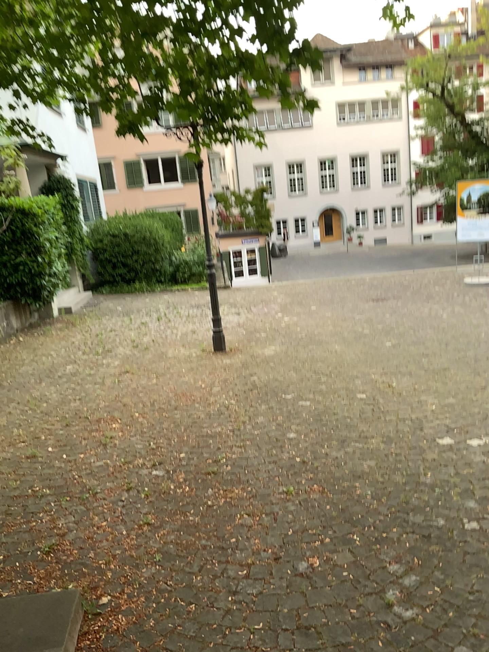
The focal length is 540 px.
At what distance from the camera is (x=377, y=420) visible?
168 inches

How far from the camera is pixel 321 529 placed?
2770mm

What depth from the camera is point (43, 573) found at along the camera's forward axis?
2.64m

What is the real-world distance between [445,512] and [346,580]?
78 centimetres

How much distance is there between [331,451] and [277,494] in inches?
27.3

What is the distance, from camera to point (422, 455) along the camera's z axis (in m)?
3.52

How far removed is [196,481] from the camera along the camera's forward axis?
3.46 m

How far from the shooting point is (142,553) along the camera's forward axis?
2.71 meters

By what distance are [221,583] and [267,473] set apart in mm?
1115

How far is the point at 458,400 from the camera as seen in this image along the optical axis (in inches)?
179

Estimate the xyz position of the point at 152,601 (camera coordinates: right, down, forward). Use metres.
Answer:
(-0.40, 1.20, 2.34)

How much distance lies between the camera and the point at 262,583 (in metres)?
2.39

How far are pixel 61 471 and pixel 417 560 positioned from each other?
2.47 m

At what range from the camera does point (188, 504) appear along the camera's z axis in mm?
3166

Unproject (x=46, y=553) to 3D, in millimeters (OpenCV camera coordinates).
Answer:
(-1032, 1181, 2805)

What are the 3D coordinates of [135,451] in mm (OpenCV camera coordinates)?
(-826, 948, 4059)
